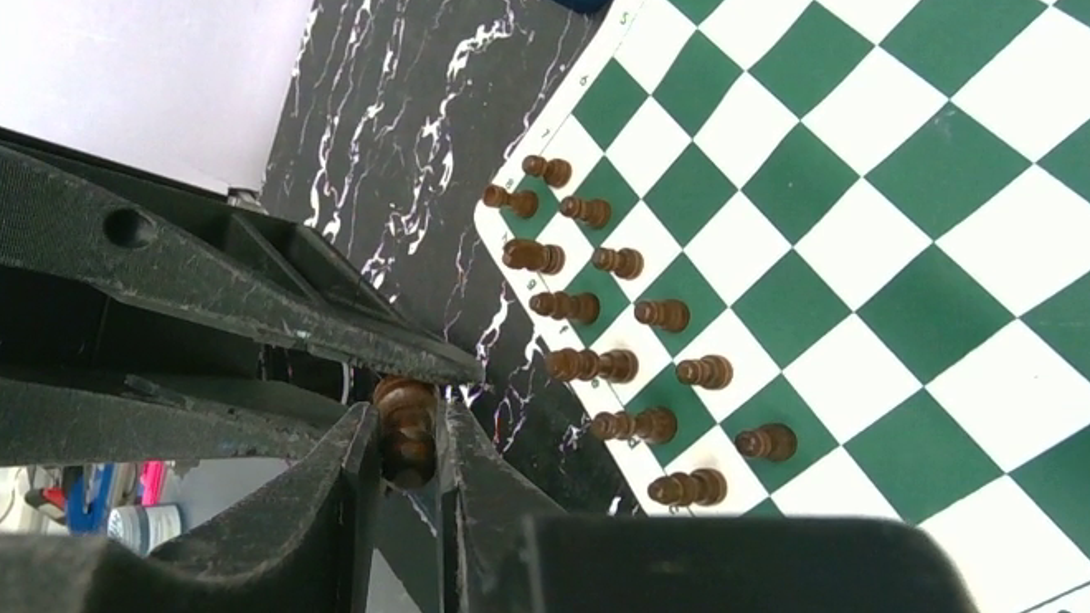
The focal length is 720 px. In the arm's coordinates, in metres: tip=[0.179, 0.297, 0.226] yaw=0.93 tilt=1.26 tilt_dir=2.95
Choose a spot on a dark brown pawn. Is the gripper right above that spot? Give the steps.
Dark brown pawn: pixel (763, 441)
Going straight down, the gripper lands at: (848, 425)
Error right in the image ≈ -0.023 m
Error up in the image ≈ -0.006 m
Image right, in the arm's axes = (cos(yaw), sin(yaw)) = (cos(0.93), sin(0.93)) = (0.598, 0.802)
Image up, in the arm's axes = (-sin(yaw), cos(yaw)) = (-0.802, 0.598)
Move = error right × image right + error up × image up = -0.023 × (0.598, 0.802) + (-0.006) × (-0.802, 0.598) = (-0.009, -0.022) m
New position = tip + move = (0.179, 0.297) + (-0.009, -0.022) = (0.170, 0.275) m
Distance to move = √((-0.009)² + (-0.022)²) = 0.024 m
Lined up (within 0.02 m)? 0.024 ≥ 0.02, so no
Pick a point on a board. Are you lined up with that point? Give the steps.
Board: pixel (841, 111)
Going straight down, the gripper lands at: (848, 425)
Error right in the image ≈ 0.011 m
Error up in the image ≈ 0.124 m
Image right, in the arm's axes = (cos(yaw), sin(yaw)) = (cos(0.93), sin(0.93)) = (0.598, 0.802)
Image up, in the arm's axes = (-sin(yaw), cos(yaw)) = (-0.802, 0.598)
Move = error right × image right + error up × image up = 0.011 × (0.598, 0.802) + 0.124 × (-0.802, 0.598) = (-0.093, 0.083) m
New position = tip + move = (0.179, 0.297) + (-0.093, 0.083) = (0.086, 0.380) m
Distance to move = √((-0.093)² + 0.083²) = 0.125 m
Lined up (within 0.02 m)? 0.125 ≥ 0.02, so no
